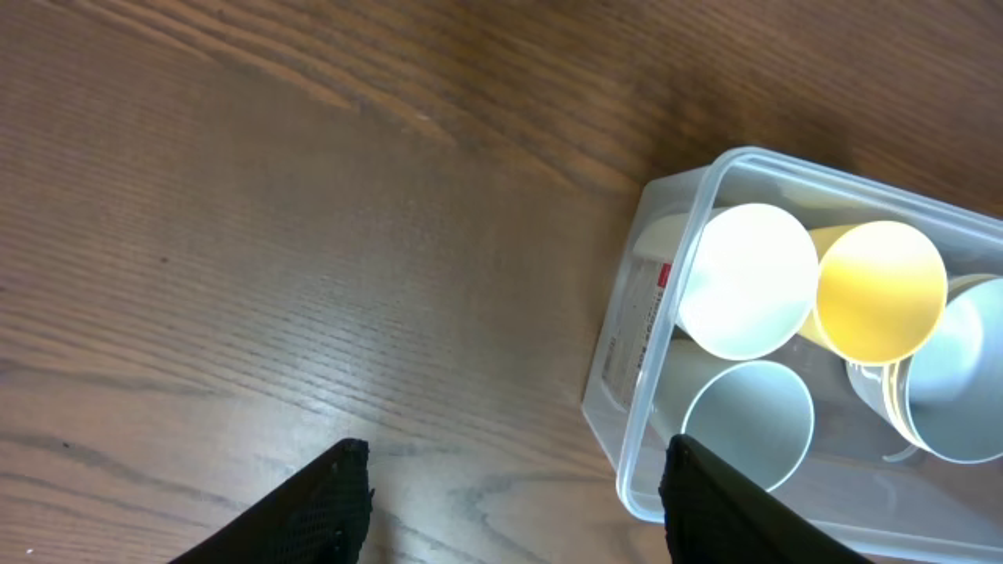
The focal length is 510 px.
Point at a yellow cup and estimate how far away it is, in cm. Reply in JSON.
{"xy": [883, 276], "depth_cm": 27.3}
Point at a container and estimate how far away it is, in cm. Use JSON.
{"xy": [903, 506], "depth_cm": 35.8}
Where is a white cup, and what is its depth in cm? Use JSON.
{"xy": [737, 404], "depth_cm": 29.2}
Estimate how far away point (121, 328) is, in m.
0.286
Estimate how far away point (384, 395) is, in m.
0.318
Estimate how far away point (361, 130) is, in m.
0.291
